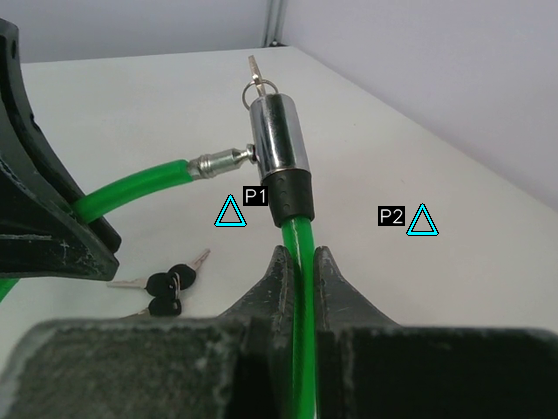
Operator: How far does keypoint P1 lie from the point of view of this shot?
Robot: That's 15.7 inches.
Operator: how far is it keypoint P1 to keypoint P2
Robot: Straight line: 9.0 inches.
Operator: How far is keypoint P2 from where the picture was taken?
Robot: Maybe 17.5 inches.
